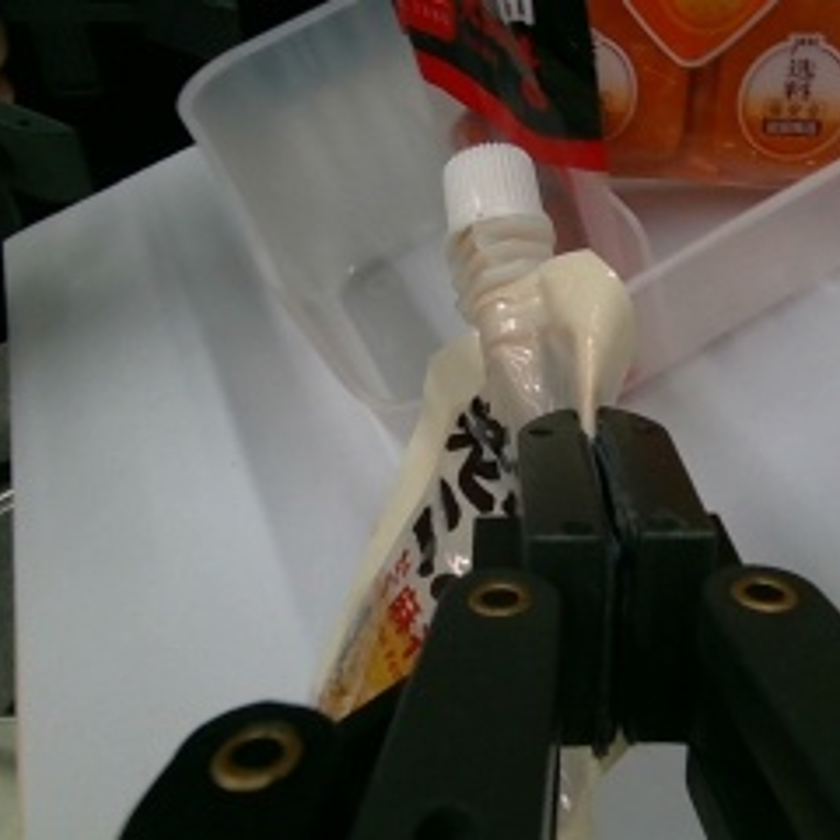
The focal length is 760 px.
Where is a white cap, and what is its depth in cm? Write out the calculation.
Pixel: (488, 180)
Edges: (446, 196), (534, 171)
Size in the image = sqrt((534 - 446)**2 + (196 - 171)**2) = 91 px
True size ~ 2.0 cm
Distance = focal length * true size / size in the image = 760 * 2.0 / 91 = 16.7 cm
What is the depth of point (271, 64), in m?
0.25
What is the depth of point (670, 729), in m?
0.08
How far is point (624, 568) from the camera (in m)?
0.08
